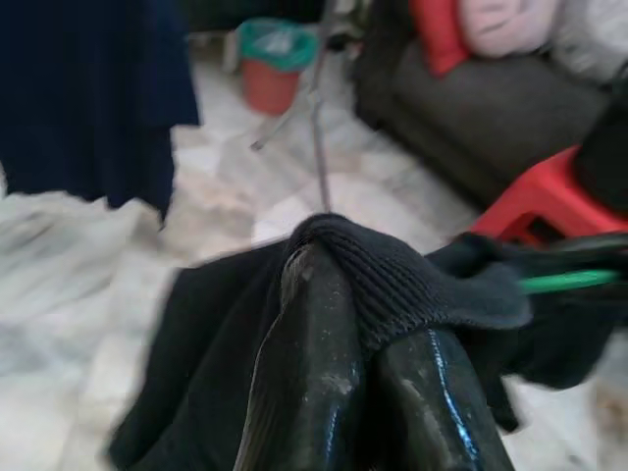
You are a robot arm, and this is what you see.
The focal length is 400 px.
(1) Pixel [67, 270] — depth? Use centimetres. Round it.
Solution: 90 centimetres.
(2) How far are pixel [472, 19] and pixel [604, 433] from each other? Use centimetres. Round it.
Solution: 117 centimetres.
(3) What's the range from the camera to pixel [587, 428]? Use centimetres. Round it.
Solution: 100 centimetres.
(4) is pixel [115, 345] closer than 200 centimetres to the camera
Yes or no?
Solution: Yes.
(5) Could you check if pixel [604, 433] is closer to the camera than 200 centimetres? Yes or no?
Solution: Yes.
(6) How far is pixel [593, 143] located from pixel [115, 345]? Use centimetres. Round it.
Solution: 110 centimetres.
